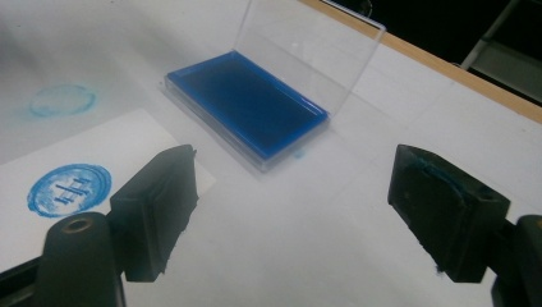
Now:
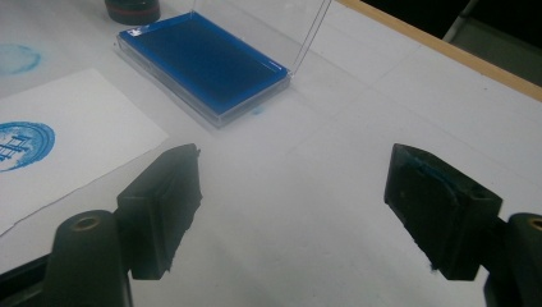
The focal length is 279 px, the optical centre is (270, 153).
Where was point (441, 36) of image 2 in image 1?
[461, 61]
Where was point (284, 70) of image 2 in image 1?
[324, 113]
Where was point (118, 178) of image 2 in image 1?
hidden
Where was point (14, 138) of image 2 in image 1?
[75, 181]
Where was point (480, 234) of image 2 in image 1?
on the gripper
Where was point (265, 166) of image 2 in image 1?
[310, 214]
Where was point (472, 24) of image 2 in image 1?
[495, 48]
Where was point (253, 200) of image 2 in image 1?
[301, 250]
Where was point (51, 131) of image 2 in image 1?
[108, 173]
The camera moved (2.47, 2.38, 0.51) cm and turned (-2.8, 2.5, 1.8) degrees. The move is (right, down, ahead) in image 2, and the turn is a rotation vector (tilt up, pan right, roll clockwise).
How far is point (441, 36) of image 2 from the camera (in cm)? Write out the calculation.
Match in image 1: (461, 61)
Lens distortion: small
Corrected for the turn = (461, 61) rotated by (2.8, -2.5, -1.8) degrees = (444, 43)
Disparity in y = 43 − 36 = 7 px, too small to triangulate
Depth ≈ 143.6 cm
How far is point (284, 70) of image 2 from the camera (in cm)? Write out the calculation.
Match in image 1: (324, 113)
Lens distortion: small
Corrected for the turn = (324, 113) rotated by (2.8, -2.5, -1.8) degrees = (310, 98)
Disparity in y = 98 − 70 = 28 px
Pixels from centre = 98 − 153 = -55 px
Depth = (focal length × move down − pixels from centre × move ahead) ÷ disparity = (279 × 2.38 − (-55) × 0.51) ÷ 28 = (664.02 − (-28.05)) ÷ 28 = 692.07 ÷ 28 = 24.7 cm
